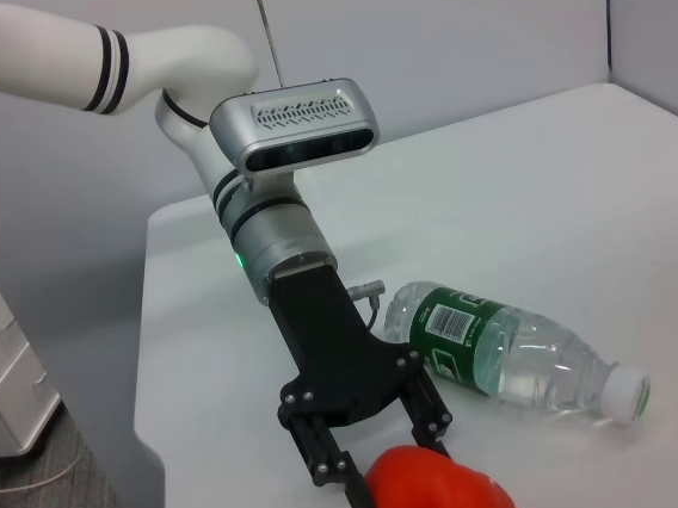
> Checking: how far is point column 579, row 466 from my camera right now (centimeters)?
Roughly 42.7 centimeters from the viewpoint.
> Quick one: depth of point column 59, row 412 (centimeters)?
Maybe 187.5 centimeters.
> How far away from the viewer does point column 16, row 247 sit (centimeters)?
The depth is 87.5 centimeters.
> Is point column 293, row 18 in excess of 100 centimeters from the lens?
no
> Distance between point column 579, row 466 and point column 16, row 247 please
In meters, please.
0.704 meters
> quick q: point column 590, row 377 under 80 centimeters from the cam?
yes
